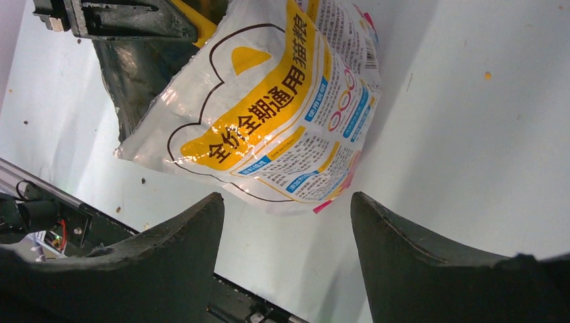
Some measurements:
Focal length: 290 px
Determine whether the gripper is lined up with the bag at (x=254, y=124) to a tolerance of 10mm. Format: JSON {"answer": false}
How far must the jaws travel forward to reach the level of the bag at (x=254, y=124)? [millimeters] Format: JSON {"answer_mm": 64}
